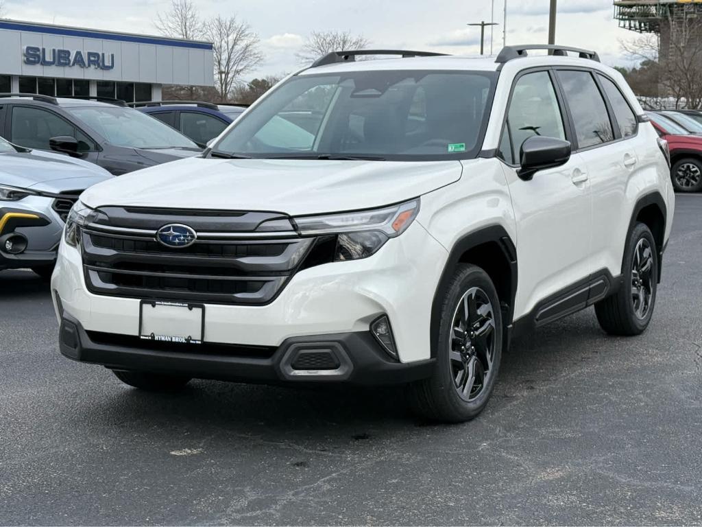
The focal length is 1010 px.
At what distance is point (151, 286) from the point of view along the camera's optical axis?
14.0 feet

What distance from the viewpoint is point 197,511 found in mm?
3695

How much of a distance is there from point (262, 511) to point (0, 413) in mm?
1909

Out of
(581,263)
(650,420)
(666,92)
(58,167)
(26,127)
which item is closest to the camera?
(650,420)

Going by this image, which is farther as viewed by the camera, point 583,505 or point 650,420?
point 650,420

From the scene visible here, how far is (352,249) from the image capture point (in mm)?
4078

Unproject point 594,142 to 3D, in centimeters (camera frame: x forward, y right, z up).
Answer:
(612, 147, 73)

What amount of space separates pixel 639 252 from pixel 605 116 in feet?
3.14

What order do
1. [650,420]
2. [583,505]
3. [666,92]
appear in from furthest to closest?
[666,92], [650,420], [583,505]

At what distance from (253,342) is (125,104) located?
9.11m

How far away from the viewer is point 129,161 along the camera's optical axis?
398 inches

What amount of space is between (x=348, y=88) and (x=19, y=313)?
11.5ft

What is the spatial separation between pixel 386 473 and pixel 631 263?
121 inches

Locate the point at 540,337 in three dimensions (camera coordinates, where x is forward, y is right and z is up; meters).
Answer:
(6.88, 1.29, -0.50)

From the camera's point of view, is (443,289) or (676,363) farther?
(676,363)

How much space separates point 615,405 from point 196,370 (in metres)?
2.22

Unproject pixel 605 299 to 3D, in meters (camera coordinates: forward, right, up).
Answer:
(6.63, 1.67, -0.24)

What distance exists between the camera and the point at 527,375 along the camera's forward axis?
19.0ft

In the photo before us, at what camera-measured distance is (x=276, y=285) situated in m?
4.06

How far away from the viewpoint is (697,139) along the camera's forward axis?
1919cm

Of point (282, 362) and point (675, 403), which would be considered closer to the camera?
point (282, 362)

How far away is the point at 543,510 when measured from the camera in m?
3.70

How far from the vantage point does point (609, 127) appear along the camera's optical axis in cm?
643
